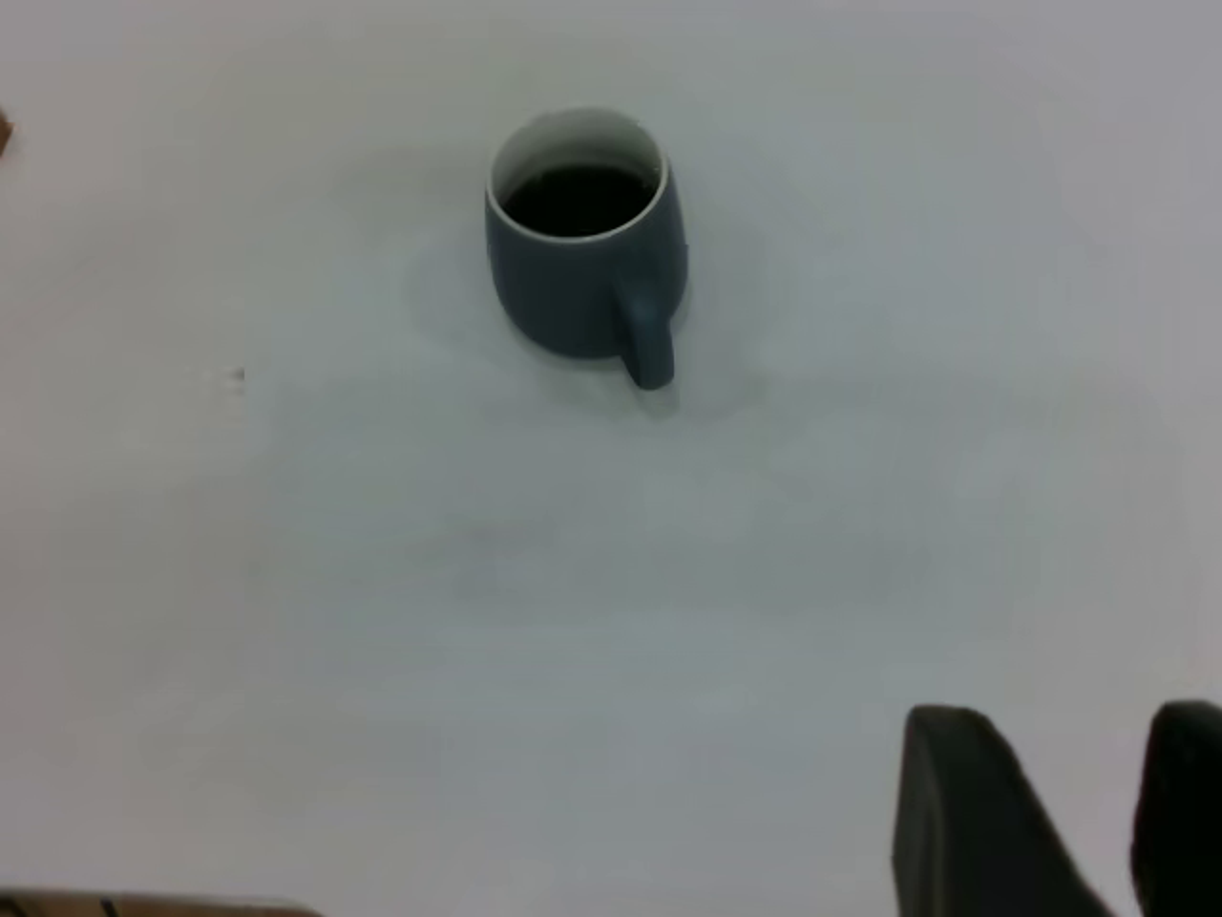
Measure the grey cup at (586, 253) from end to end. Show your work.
Physical size ≈ 11.7 cm
Opposite edges: (586, 109), (586, 358)
Size in the image = 358 - 109 = 249 px
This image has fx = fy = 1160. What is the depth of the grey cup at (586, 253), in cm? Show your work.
Depth = focal length × physical size / size in the image = 1160 × 11.7 / 249 = 54.5 cm
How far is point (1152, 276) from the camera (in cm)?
57.7
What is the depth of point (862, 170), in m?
0.622
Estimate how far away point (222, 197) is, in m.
0.638
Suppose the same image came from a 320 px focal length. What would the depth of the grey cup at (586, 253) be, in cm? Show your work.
Depth = focal length × physical size / size in the image = 320 × 11.7 / 249 = 15.0 cm
